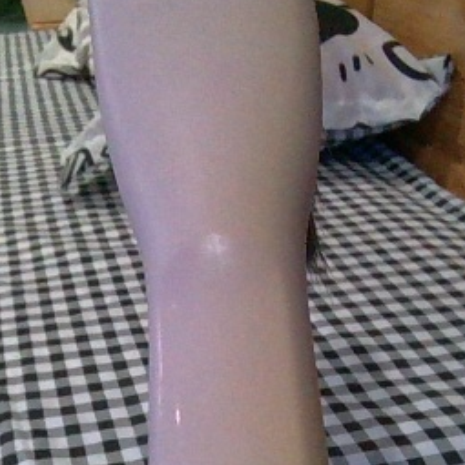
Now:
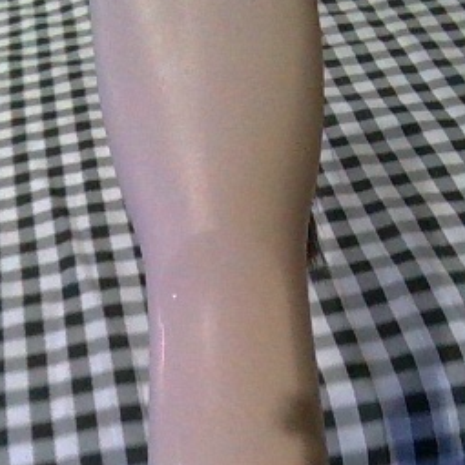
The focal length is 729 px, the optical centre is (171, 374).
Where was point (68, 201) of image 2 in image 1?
[8, 389]
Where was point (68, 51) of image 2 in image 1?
[12, 275]
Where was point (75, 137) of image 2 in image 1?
[16, 340]
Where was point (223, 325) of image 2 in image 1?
moved
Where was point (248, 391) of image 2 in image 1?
moved
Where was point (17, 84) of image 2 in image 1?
out of view
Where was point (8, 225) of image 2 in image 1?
out of view
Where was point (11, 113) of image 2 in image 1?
out of view
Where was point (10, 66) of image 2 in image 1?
out of view
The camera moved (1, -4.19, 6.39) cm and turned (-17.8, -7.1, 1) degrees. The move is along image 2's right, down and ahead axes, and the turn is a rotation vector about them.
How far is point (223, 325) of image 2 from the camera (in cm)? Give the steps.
Same point in image 1: it moved, so can't triangulate
Estimated depth ≈ 9.0 cm
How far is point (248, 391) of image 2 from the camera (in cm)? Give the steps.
Same point in image 1: it moved, so can't triangulate
Estimated depth ≈ 8.7 cm
